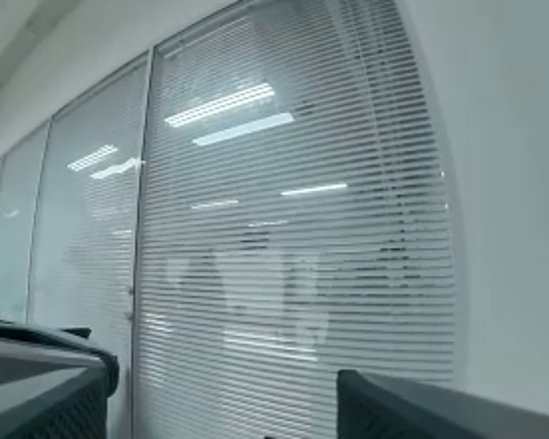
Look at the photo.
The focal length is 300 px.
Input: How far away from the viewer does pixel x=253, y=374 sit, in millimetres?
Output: I'd estimate 908 mm.
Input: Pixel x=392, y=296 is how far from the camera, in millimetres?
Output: That's 799 mm.
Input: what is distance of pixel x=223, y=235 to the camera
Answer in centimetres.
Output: That's 105.0 cm.
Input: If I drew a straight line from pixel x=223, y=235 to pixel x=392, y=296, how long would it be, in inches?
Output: It's about 22.8 in.
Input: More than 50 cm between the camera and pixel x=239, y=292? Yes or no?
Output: yes
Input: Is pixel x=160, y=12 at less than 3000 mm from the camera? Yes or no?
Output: yes
